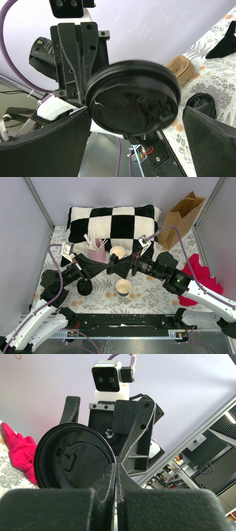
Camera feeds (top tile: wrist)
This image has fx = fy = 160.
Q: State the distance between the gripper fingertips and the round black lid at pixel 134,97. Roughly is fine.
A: 3 cm
